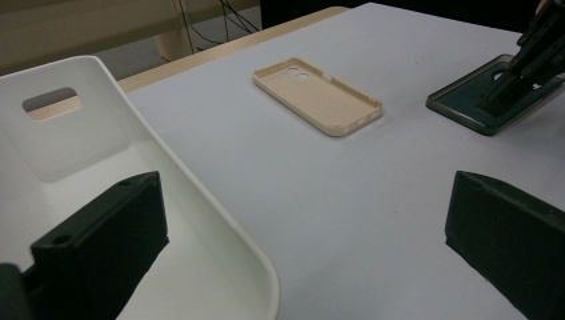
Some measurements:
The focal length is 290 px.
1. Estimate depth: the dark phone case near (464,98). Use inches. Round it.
About 13 inches from the camera.
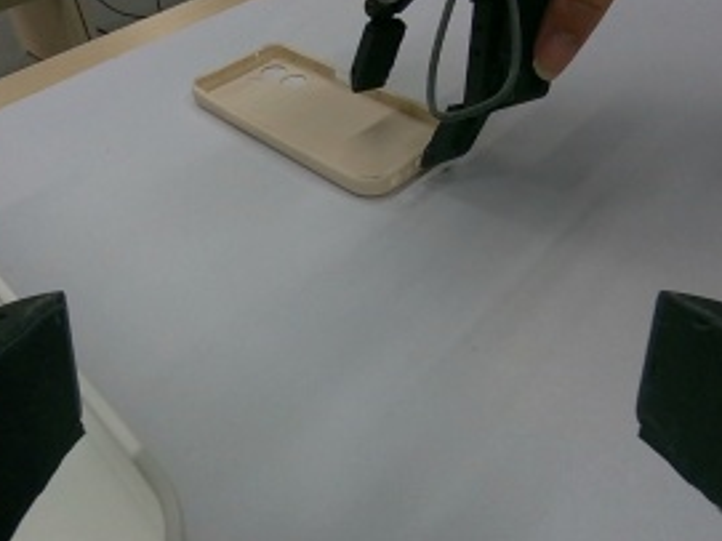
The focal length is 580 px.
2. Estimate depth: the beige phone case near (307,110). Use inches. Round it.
About 14 inches from the camera.
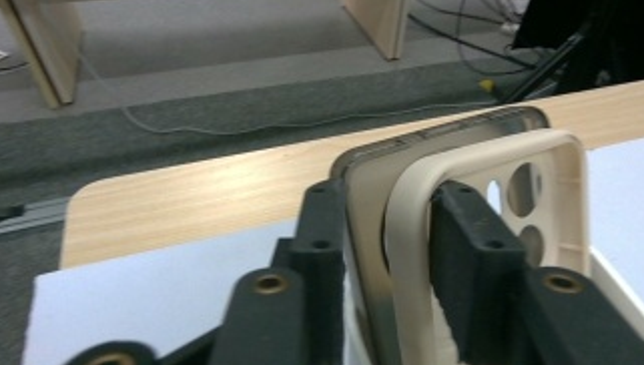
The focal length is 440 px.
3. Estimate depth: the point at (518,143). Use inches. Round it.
About 5 inches from the camera.
